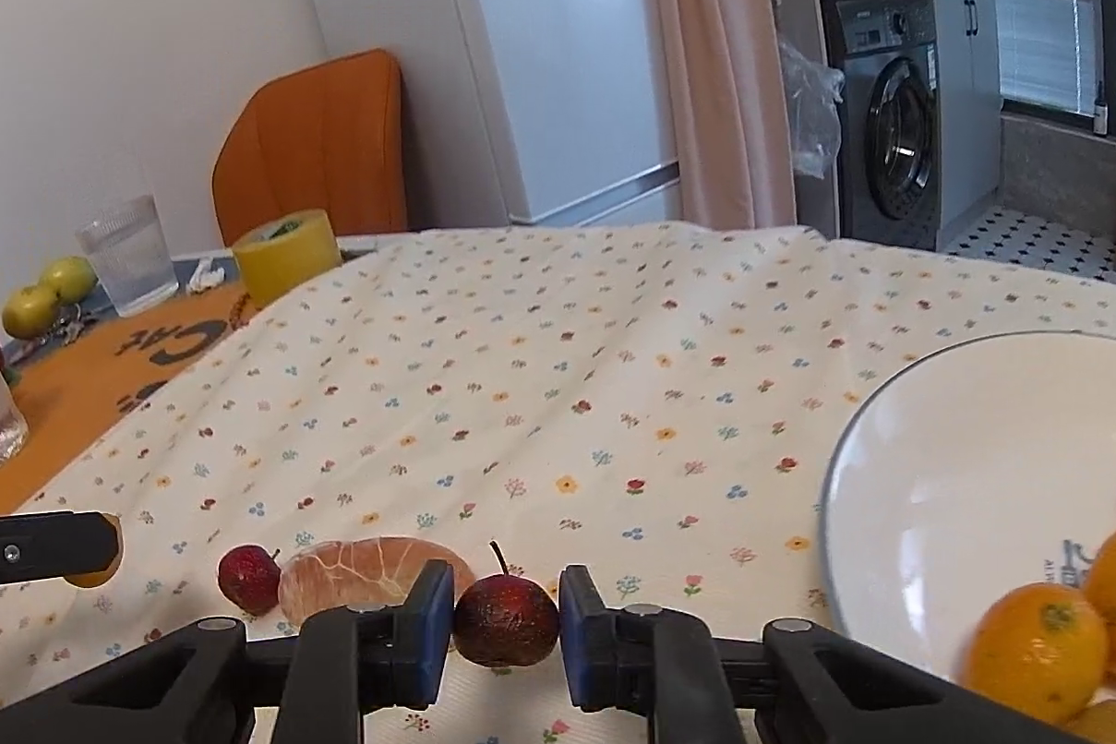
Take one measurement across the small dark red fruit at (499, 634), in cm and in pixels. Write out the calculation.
Actual size: about 1.9 cm
Opposite edges: (482, 664), (532, 580)
Size in the image = sqrt((532 - 482)^2 + (664 - 580)^2) = 98 px
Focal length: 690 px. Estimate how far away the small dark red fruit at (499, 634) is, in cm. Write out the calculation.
Distance = focal length * actual size / size in the image = 690 * 1.9 / 98 = 13.4 cm
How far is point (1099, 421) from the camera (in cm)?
18.1
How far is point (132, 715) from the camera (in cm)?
6.0
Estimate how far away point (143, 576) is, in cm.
26.1
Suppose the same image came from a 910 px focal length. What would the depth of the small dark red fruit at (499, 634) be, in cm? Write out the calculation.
Distance = focal length * actual size / size in the image = 910 * 1.9 / 98 = 17.6 cm
